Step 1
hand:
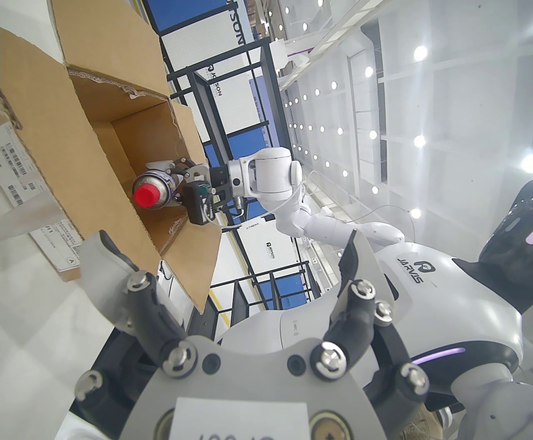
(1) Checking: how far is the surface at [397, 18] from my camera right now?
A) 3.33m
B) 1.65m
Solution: A
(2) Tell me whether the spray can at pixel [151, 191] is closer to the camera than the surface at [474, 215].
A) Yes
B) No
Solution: A
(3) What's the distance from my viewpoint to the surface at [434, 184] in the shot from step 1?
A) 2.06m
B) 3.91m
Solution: B
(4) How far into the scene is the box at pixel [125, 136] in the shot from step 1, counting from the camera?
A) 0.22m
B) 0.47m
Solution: B
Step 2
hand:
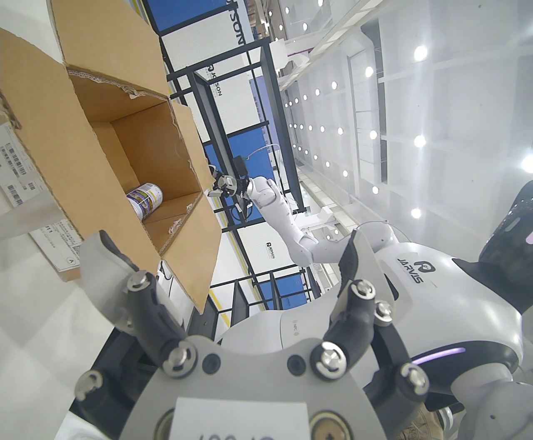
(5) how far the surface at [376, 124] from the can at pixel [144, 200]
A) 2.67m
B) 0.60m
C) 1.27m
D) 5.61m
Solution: D
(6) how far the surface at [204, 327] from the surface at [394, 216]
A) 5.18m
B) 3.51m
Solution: A
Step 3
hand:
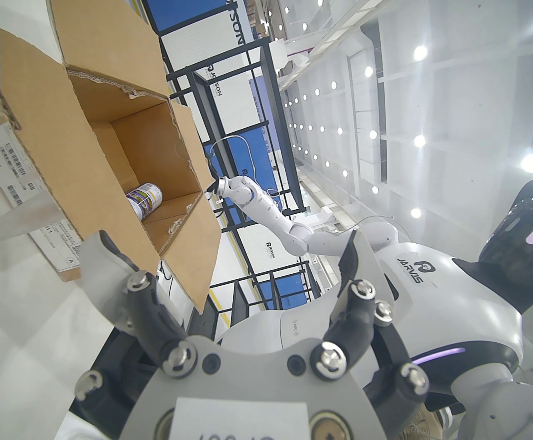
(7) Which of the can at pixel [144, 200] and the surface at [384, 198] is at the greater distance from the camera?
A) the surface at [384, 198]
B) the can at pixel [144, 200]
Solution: A
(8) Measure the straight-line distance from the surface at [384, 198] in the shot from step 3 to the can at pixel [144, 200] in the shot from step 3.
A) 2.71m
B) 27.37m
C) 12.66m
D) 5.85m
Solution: D
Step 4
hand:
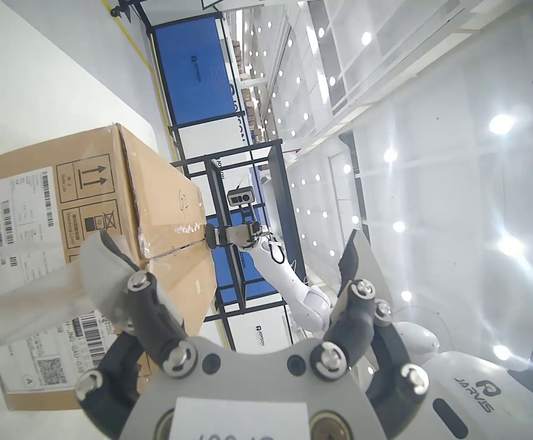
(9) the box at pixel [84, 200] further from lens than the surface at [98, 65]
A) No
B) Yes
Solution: A
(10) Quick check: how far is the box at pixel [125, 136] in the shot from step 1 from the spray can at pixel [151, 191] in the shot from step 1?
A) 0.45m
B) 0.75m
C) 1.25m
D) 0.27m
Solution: D
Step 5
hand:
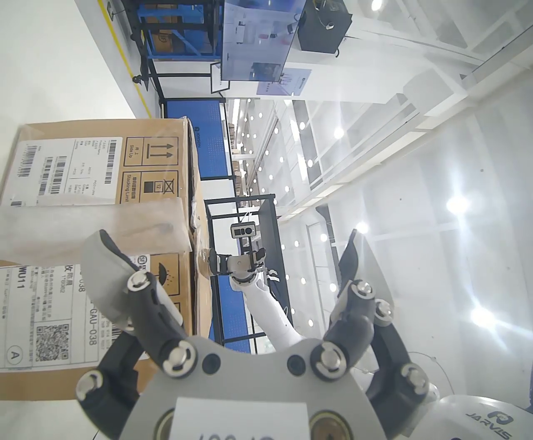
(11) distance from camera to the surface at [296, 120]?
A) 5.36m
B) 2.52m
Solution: A
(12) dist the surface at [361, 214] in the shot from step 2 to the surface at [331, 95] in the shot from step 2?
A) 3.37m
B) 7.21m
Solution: A
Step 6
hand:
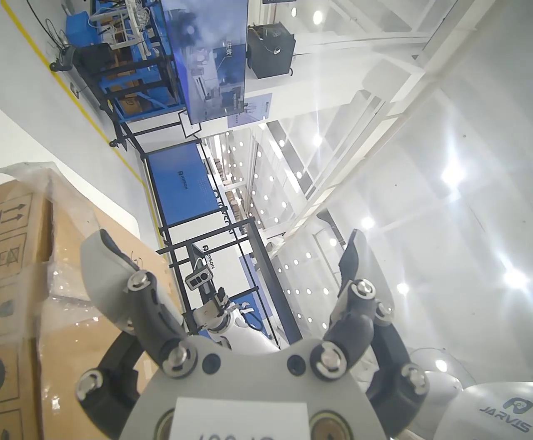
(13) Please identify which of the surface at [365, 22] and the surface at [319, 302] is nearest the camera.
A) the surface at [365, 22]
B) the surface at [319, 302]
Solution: A
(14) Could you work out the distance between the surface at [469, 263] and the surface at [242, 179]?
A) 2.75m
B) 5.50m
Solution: B
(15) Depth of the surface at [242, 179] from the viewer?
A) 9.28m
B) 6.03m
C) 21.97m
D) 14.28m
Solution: B
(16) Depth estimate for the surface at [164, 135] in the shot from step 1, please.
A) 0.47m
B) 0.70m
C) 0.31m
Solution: A
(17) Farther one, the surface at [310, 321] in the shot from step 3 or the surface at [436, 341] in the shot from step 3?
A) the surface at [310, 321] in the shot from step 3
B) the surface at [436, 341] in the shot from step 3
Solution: A
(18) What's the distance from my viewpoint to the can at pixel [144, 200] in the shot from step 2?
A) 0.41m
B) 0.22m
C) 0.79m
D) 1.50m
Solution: A
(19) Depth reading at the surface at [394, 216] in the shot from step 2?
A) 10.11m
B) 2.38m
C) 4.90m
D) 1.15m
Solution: C
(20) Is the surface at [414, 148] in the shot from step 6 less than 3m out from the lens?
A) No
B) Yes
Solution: A
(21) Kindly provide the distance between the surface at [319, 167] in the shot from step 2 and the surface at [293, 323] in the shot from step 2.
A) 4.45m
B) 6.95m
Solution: B
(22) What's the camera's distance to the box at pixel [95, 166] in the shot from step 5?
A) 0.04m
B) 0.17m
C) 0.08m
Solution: B
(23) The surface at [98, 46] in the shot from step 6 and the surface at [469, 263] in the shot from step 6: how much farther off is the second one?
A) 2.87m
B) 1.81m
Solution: B
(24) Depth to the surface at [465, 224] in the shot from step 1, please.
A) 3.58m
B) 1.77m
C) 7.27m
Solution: A
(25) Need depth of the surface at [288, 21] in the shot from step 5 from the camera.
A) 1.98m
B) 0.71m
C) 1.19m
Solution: A
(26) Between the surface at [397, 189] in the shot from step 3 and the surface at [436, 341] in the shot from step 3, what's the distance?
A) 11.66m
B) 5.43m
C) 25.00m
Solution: B
